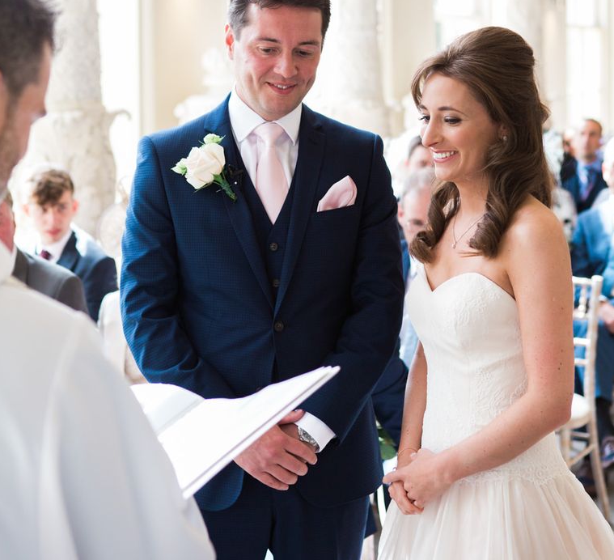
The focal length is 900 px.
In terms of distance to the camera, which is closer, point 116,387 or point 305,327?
point 116,387

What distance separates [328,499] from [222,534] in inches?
9.5

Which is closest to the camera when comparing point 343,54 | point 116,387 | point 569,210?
point 116,387

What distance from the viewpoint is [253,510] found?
1930 millimetres

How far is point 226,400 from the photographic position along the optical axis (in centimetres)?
139

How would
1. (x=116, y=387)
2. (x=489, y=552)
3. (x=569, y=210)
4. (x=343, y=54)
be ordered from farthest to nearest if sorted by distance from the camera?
1. (x=343, y=54)
2. (x=569, y=210)
3. (x=489, y=552)
4. (x=116, y=387)

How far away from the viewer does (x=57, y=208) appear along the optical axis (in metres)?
4.21

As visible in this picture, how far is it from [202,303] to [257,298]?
0.12 metres

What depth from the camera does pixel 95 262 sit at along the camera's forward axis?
13.7 ft

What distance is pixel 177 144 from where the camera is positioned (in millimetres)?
2016

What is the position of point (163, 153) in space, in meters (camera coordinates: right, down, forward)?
(-0.32, -0.28, 2.00)

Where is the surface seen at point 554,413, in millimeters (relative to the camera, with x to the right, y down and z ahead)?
(485, 262, 1768)

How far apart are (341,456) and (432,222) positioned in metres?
0.57

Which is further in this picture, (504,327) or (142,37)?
(142,37)

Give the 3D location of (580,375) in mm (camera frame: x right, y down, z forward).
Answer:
(1527, 535, 5042)

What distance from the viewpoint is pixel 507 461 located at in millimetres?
1825

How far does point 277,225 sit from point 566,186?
6.48m

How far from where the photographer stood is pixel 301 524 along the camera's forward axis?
1932 millimetres

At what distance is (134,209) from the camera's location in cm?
198

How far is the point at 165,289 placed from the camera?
6.36ft

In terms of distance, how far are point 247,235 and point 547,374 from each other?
0.67 m

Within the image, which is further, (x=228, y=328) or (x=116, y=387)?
(x=228, y=328)

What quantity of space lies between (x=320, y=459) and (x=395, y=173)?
3.42 meters
